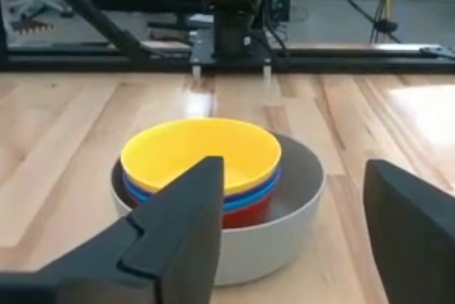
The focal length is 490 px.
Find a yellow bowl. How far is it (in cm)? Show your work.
Pixel: (165, 148)
Edges: (121, 153), (278, 159)
Apparent size = √((278 - 121)² + (159 - 153)²) = 157 px
Actual size ≈ 11.6 cm
Distance from the camera = focal length · actual size / apparent size = 490 · 11.6 / 157 = 36.2 cm
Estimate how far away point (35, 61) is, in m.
0.738
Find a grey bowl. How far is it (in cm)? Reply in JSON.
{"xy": [259, 247], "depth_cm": 30.6}
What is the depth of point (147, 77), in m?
0.733
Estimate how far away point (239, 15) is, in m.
0.738
